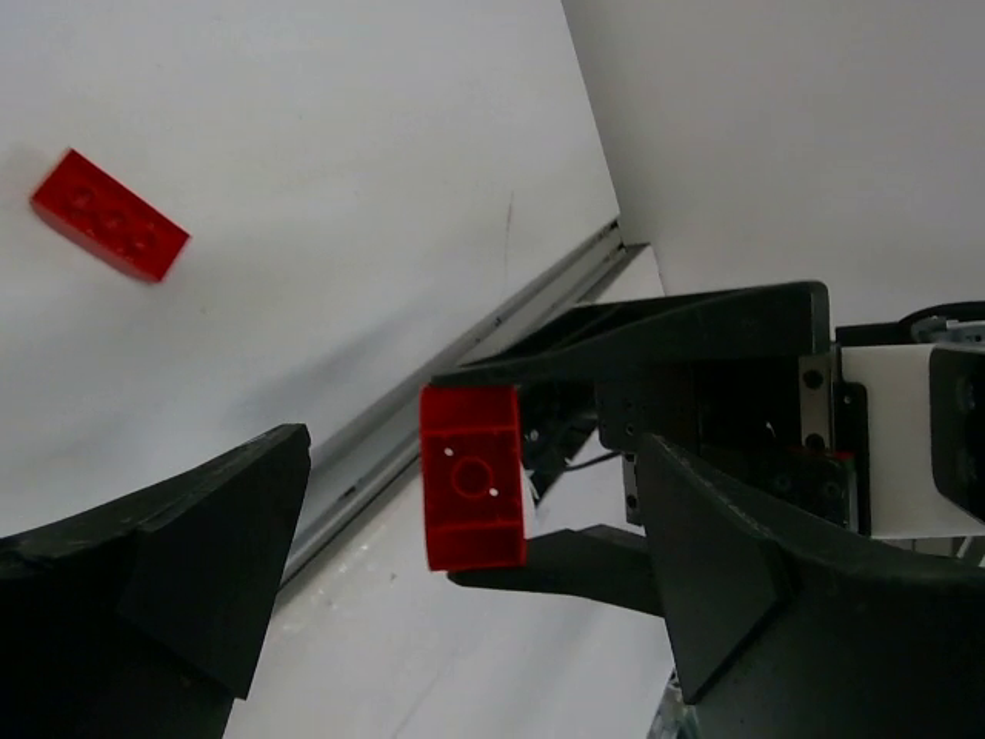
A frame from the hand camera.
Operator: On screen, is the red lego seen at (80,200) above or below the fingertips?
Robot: above
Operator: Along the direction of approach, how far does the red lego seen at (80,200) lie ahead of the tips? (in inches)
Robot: 6.2 in
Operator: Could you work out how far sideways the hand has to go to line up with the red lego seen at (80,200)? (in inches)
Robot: 7.4 in to the left
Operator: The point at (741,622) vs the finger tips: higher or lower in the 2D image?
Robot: lower
